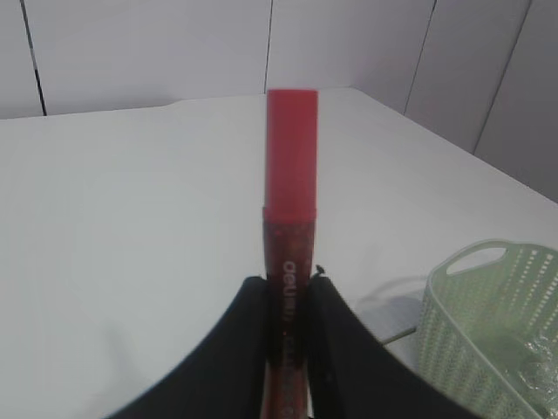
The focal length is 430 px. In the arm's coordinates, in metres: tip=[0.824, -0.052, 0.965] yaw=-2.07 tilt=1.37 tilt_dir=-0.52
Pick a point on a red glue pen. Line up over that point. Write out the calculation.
Red glue pen: at (292, 175)
Going straight down, the gripper lands at: (287, 307)
Gap right in the image ≈ -0.004 m
Gap up in the image ≈ 0.003 m
Image right, in the arm's axes = (cos(yaw), sin(yaw)) = (cos(-2.07), sin(-2.07)) = (-0.479, -0.878)
Image up, in the arm's axes = (-sin(yaw), cos(yaw)) = (0.878, -0.479)
Move = gap right × image right + gap up × image up = -0.004 × (-0.479, -0.878) + 0.003 × (0.878, -0.479) = (0.005, 0.002) m
Target = tip + move = (0.824, -0.052) + (0.005, 0.002) = (0.829, -0.050) m
Distance to move = √(0.005² + 0.002²) = 0.005 m
Already lined up (within 0.02 m)? 0.005 < 0.02, so yes
